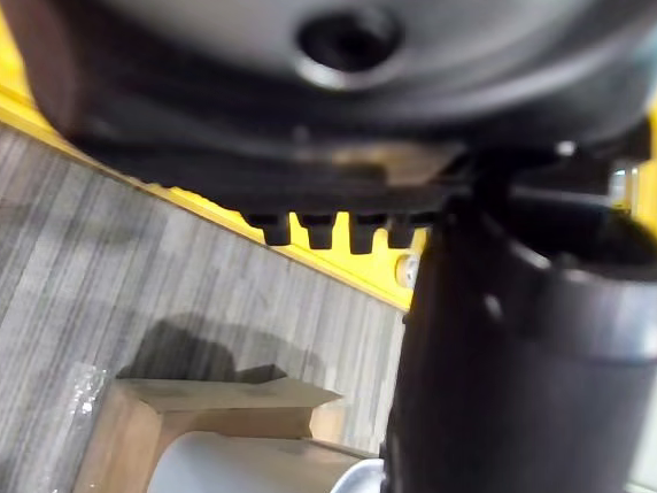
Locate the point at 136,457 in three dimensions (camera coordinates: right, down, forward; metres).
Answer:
(-0.293, 0.323, 0.517)

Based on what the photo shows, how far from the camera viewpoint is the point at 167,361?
67.9cm

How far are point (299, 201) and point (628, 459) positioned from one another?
2.95 inches

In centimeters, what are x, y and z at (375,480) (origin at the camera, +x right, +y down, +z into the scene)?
(4.1, 21.0, 29.3)

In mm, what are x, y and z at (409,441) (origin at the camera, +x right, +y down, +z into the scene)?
(14, 35, 58)

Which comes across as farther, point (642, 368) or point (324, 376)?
point (324, 376)

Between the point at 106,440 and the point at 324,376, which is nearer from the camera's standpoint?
the point at 106,440

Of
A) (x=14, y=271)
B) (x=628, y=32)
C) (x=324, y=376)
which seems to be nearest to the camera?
(x=628, y=32)

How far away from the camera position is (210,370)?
2.475ft

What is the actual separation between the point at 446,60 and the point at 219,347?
0.81m

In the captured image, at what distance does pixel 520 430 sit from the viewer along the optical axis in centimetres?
4.5

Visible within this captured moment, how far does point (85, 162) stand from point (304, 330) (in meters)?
0.64

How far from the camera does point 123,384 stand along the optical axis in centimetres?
59.1

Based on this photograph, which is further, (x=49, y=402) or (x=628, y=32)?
(x=49, y=402)

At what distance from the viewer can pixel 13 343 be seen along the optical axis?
513mm

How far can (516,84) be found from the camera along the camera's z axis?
0.04 metres

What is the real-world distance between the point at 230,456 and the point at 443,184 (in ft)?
1.48

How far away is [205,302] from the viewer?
74.2 cm

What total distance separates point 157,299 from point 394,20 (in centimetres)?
72.0

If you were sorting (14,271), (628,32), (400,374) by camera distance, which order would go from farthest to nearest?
(14,271) > (400,374) > (628,32)

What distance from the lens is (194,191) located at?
7.0cm

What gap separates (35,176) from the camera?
0.54 metres

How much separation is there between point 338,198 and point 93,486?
754 millimetres
